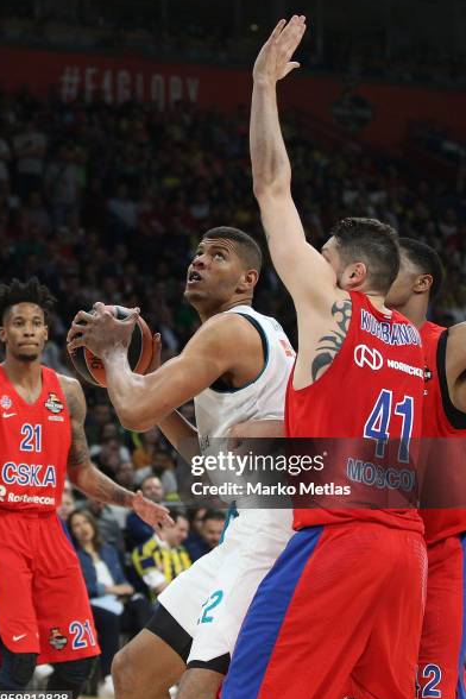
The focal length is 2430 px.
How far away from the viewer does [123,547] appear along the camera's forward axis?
1910 centimetres

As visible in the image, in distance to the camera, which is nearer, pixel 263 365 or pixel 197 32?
pixel 263 365

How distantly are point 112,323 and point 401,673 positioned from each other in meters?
1.60

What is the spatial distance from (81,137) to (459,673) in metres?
26.6

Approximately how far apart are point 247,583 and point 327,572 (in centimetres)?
103

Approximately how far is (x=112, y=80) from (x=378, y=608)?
34.0 metres

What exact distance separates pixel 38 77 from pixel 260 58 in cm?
3177

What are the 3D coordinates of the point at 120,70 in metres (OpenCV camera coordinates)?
(-1.89, -4.69, 40.82)

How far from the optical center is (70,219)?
3214cm

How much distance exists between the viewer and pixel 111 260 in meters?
29.3

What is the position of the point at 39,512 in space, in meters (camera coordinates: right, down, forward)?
(-0.98, 0.83, 12.30)

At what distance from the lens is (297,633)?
7069 millimetres

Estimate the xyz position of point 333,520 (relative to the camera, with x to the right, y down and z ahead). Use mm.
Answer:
(301, 510, 7259)

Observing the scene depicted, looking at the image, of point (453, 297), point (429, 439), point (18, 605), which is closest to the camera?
point (429, 439)

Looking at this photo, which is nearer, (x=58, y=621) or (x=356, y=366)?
(x=356, y=366)

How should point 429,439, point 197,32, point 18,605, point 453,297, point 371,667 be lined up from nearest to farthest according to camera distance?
point 371,667 < point 429,439 < point 18,605 < point 453,297 < point 197,32

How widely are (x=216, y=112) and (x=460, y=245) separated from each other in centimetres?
478

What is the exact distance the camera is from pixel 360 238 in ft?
25.7

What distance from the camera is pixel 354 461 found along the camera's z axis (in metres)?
7.36

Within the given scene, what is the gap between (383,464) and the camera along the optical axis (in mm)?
7454

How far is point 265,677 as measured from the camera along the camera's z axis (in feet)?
23.3

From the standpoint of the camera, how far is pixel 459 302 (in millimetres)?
33784
